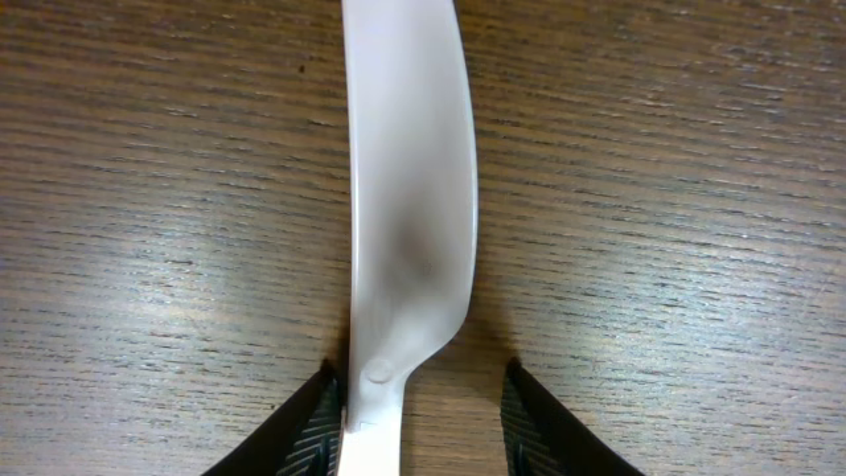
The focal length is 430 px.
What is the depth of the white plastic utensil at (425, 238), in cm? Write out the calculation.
Actual span ≈ 2.3 cm
Opposite edges: (352, 237), (477, 239)
Apparent span = √((477 - 352)² + (239 - 237)²) = 125 px
Depth = focal length × actual span / apparent span = 430 × 2.3 / 125 = 7.9 cm
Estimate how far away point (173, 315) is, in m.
0.088
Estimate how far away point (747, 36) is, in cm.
6.4
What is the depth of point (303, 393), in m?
0.079
